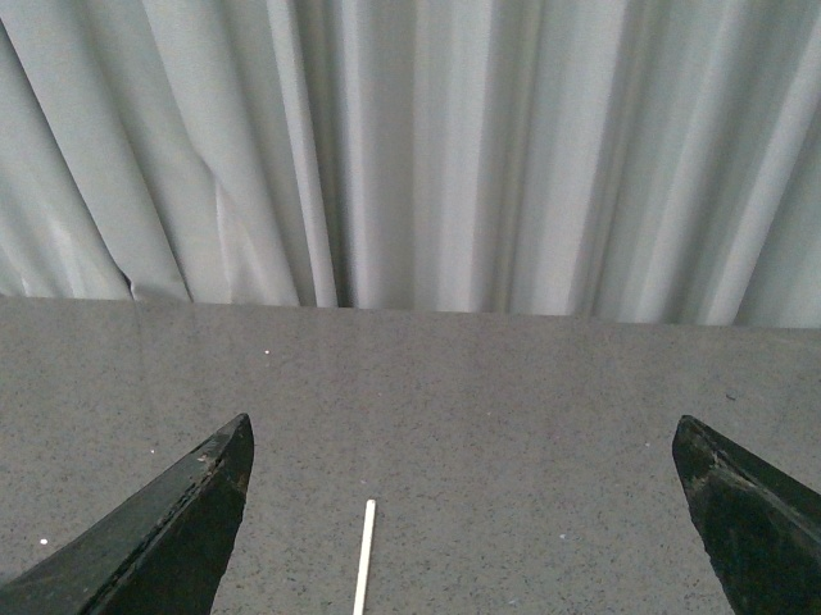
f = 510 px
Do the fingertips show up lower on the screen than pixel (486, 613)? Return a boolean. false
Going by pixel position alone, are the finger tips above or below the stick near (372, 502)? above
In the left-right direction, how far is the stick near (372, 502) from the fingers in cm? 4.0 centimetres left
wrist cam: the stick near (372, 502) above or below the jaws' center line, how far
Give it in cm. 27.3 centimetres down
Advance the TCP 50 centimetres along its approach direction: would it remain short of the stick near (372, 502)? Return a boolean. false
